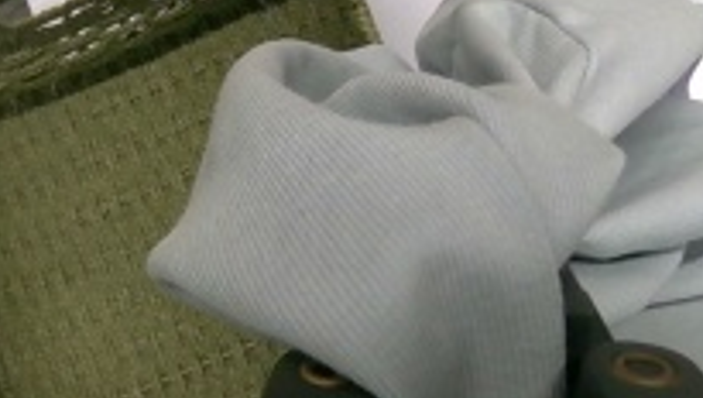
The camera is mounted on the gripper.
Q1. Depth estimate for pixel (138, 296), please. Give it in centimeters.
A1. Depth: 41.0 centimeters.

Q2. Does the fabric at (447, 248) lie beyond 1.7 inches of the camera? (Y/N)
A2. Y

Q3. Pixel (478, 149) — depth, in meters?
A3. 0.081 meters, roughly.

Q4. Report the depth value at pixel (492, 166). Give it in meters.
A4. That's 0.081 meters.

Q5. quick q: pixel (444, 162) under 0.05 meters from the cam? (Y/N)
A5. N

